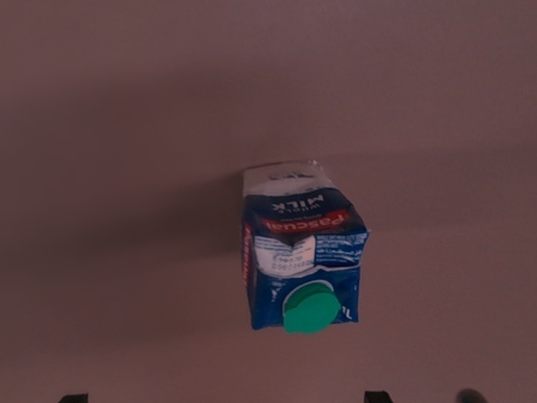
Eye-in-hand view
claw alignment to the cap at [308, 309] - 0.04 m to the right and 0.00 m up
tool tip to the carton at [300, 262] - 0.11 m
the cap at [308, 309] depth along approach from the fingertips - 0.10 m
